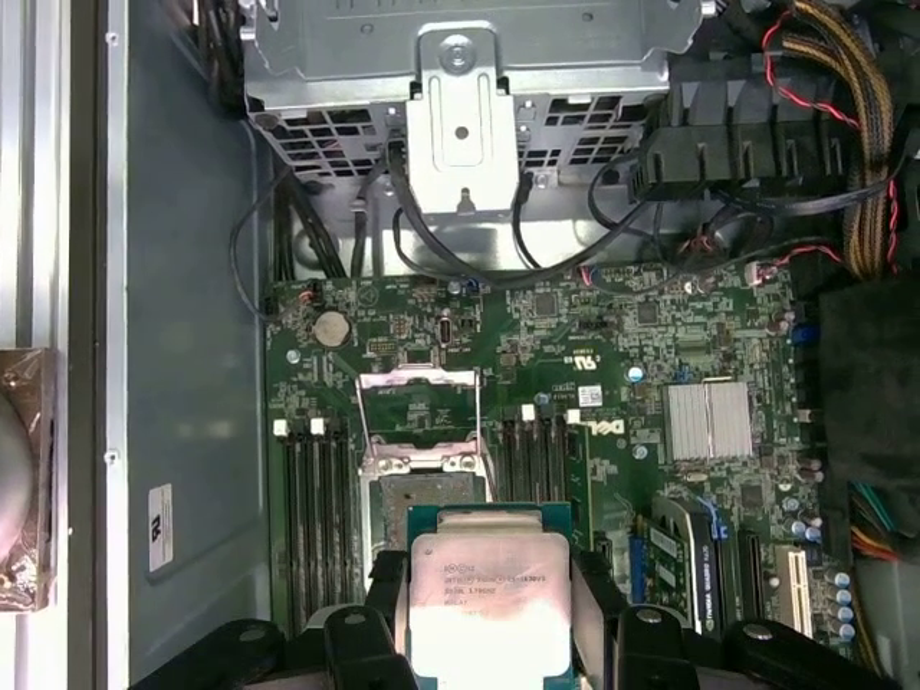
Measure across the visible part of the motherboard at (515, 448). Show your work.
Real size: about 30.2 cm
Edges: (269, 438), (813, 462)
Size in pixels = sqrt((813 - 269)^2 + (462 - 438)^2) = 545 px
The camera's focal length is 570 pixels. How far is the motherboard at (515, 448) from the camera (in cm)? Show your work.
Distance from the camera = focal length * real size / size in pixels = 570 * 30.2 / 545 = 31.6 cm
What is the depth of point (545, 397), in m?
0.32
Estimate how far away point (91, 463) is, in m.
0.18
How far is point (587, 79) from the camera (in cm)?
25.6
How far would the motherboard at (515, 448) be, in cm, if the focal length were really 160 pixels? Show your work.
Distance from the camera = focal length * real size / size in pixels = 160 * 30.2 / 545 = 8.9 cm
